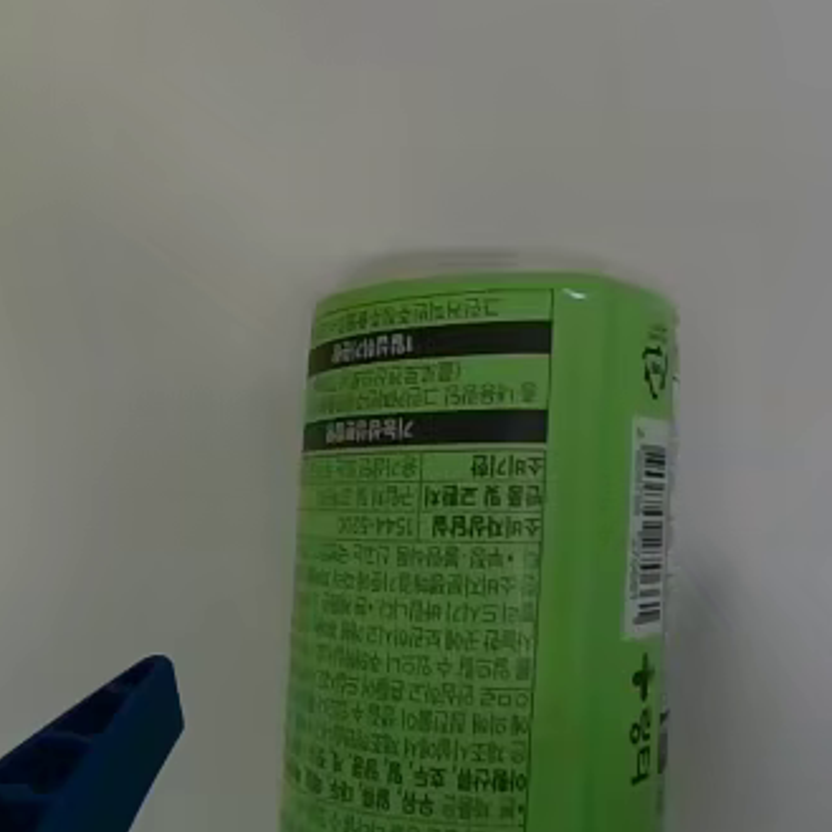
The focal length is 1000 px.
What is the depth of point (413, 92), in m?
0.214
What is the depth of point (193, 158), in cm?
21.2
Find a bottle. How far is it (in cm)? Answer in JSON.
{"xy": [474, 770], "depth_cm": 13.9}
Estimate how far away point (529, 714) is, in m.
0.141
